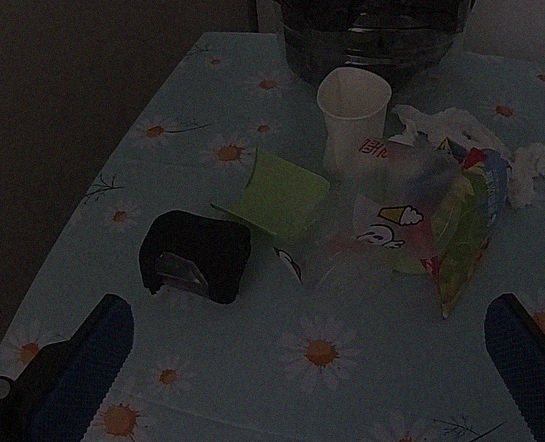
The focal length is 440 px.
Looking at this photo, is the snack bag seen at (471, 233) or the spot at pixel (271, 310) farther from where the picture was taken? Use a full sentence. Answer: Looking at the snack bag seen at (471, 233) and the spot at pixel (271, 310), the one further back is the spot at pixel (271, 310).
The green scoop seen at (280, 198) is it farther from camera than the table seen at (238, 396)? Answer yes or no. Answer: yes
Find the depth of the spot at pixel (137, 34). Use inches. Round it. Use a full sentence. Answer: The distance between the lens and the spot at pixel (137, 34) is 32in.
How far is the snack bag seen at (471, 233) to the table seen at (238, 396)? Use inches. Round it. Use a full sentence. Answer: The snack bag seen at (471, 233) and the table seen at (238, 396) are 8in apart.
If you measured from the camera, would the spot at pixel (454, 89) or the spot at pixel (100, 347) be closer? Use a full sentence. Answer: When the spot at pixel (454, 89) and the spot at pixel (100, 347) are compared by distance to the camera, the closer is the spot at pixel (100, 347).
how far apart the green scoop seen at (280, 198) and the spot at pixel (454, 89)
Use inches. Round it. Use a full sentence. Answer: Going straight from the green scoop seen at (280, 198) to the spot at pixel (454, 89) covers 12in.
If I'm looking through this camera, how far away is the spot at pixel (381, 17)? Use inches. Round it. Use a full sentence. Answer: The range from the camera to the spot at pixel (381, 17) is 15in.
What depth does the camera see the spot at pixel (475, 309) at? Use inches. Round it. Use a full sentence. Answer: From the lens, the spot at pixel (475, 309) is about 13in away.
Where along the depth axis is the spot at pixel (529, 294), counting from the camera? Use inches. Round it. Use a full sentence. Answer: From the lens, the spot at pixel (529, 294) is about 13in away.
